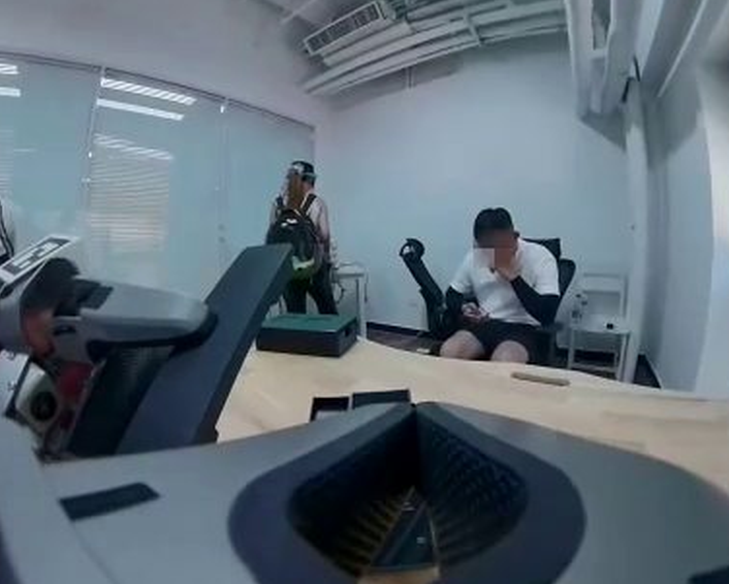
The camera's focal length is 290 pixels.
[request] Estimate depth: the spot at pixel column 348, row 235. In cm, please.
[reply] The depth is 331.9 centimeters.
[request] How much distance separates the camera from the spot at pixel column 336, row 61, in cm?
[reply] Approximately 244.6 centimeters.
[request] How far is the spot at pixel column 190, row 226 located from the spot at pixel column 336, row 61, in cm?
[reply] They're about 210.1 centimeters apart.
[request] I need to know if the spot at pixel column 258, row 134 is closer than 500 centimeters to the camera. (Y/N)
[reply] Y
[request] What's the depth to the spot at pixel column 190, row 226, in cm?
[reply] Roughly 244.3 centimeters.
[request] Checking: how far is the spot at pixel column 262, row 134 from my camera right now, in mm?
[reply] 2769 millimeters.
